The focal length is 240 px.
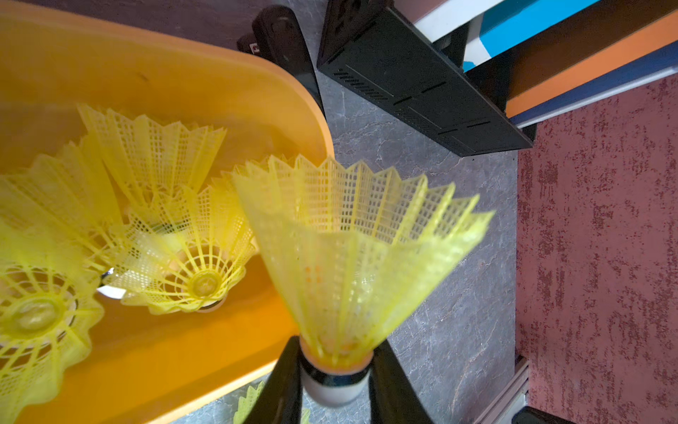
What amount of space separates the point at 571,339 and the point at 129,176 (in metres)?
0.729

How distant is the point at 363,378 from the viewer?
69 mm

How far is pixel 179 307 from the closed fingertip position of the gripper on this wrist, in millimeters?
101

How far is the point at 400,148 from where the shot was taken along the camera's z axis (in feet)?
0.932

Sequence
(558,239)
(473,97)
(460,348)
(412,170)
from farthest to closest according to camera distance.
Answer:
(558,239) > (460,348) > (412,170) > (473,97)

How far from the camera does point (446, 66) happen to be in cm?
18.3

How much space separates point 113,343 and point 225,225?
0.096 m

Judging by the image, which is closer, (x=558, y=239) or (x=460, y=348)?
(x=460, y=348)

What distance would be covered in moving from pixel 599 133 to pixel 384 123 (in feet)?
1.438

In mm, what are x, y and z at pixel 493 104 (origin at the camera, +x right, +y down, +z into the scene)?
(148, -93, 223)

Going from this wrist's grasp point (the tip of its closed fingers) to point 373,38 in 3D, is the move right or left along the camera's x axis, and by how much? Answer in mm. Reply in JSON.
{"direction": "right", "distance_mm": 27}

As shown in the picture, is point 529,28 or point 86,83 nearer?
point 86,83

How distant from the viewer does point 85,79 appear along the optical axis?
0.113 meters

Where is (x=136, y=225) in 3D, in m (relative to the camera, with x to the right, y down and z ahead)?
(-0.106, 0.007, 0.127)

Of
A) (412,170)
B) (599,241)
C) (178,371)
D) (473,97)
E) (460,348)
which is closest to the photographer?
(178,371)

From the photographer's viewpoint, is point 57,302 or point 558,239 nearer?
point 57,302

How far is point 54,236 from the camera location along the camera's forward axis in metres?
0.103

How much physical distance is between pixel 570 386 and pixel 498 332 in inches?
8.36

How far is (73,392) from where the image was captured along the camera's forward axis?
0.388ft

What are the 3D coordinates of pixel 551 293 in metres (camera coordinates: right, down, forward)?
(0.452, 0.164, 0.498)

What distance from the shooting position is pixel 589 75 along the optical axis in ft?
0.618

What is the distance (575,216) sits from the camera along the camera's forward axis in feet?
1.491

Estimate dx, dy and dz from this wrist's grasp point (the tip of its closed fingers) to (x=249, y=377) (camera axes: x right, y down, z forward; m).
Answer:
(-0.047, 0.035, 0.035)

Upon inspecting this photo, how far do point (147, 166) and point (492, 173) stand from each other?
47.2cm

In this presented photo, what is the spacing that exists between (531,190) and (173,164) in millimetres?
634

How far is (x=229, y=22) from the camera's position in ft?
0.577

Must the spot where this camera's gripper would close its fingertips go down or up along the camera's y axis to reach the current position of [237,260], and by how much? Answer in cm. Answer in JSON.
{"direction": "up", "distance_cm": 2.2}
